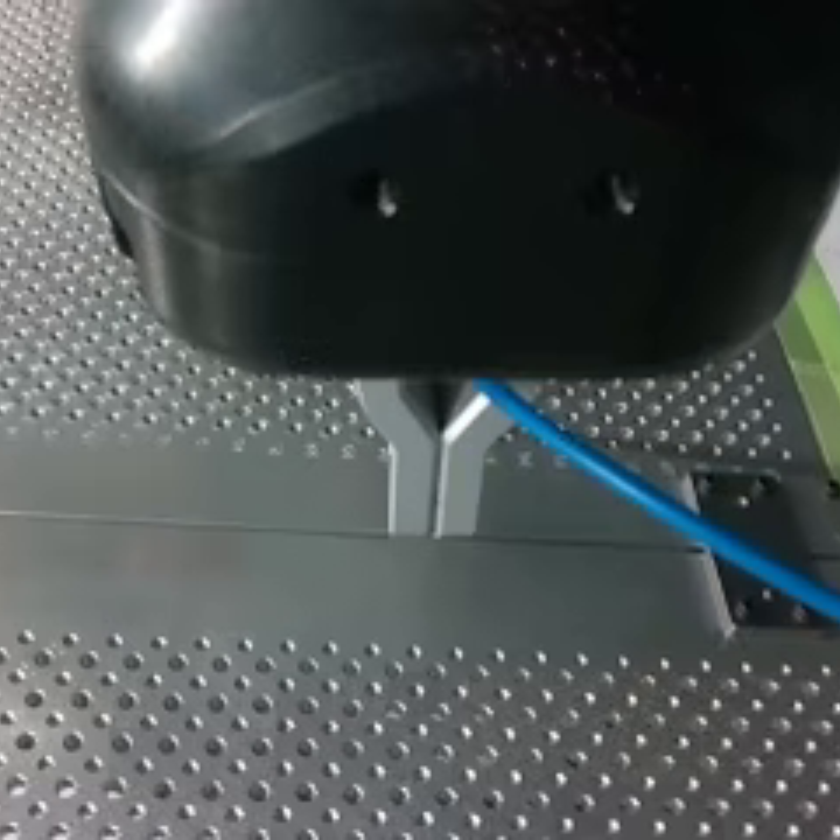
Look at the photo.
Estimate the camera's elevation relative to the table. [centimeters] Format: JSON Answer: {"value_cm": 43.6}
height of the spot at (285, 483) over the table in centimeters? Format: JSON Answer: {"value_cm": 0.0}
